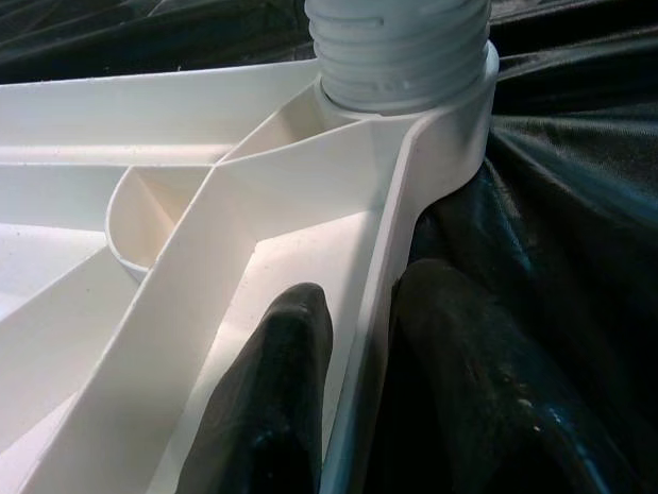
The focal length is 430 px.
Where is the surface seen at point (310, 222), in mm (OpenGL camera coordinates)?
(-6, 9, -156)

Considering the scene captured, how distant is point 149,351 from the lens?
11.2cm

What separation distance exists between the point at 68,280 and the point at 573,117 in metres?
0.18

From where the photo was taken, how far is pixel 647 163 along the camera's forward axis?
5.52 inches

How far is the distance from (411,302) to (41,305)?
0.367 ft

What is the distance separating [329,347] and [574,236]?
8.7cm

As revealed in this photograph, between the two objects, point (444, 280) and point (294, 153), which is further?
point (294, 153)

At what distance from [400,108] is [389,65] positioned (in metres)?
0.01

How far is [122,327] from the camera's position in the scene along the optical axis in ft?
0.35

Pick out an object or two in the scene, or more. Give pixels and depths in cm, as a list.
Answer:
- corner socket (409,108): 13.1 cm

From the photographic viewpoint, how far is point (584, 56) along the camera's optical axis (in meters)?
0.17

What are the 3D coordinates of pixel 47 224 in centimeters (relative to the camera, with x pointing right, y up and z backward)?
(-13.0, 1.0, -19.8)

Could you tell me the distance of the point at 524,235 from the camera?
0.14 metres

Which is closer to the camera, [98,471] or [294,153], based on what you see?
[98,471]

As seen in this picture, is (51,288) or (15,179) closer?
(51,288)

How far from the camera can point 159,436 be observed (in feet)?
0.37

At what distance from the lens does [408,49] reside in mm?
118

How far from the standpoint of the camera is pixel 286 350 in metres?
0.07
